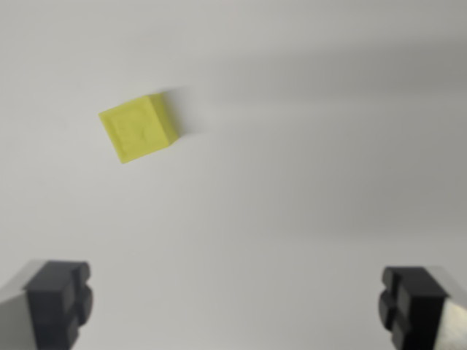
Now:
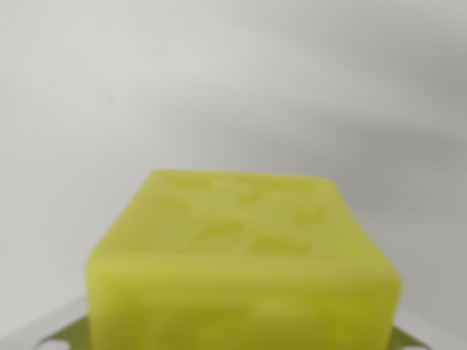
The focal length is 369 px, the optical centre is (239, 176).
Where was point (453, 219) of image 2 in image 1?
[290, 106]
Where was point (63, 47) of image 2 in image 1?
[30, 106]
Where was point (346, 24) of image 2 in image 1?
[167, 25]
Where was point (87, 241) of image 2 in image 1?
[89, 213]
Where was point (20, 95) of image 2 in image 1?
[19, 142]
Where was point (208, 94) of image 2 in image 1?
[114, 96]
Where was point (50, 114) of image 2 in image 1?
[38, 145]
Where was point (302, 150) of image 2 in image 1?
[180, 105]
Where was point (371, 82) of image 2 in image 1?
[197, 49]
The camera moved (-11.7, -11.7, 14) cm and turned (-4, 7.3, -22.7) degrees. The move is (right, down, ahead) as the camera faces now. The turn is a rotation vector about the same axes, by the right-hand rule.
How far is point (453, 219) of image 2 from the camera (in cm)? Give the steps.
Same point in image 1: (290, 106)
Lens distortion: small
Corrected for the turn = (290, 106) rotated by (4, -7.3, 22.7) degrees = (272, 97)
Shift in x = 272 - 453 = -181 px
Pixels from centre = 272 - 239 = 33 px
Depth = (focal length * move right - pixels from centre * move ahead) / shift = (369 * (-11.7) - 33 * 14) / (-181) = (-4317.3 - 462) / (-181) = -4779.3 / (-181) = 26.4 cm
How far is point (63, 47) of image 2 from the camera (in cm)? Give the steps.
Same point in image 1: (30, 106)
Lens distortion: small
Corrected for the turn = (30, 106) rotated by (4, -7.3, 22.7) degrees = (13, -21)
Shift in y = -21 - 47 = -68 px
Pixels from centre = -21 - 176 = -197 px
Depth = (focal length * move down - pixels from centre * move ahead) / shift = (369 * (-11.7) - (-197) * 14) / (-68) = (-4317.3 - (-2758)) / (-68) = -1559.3 / (-68) = 22.9 cm
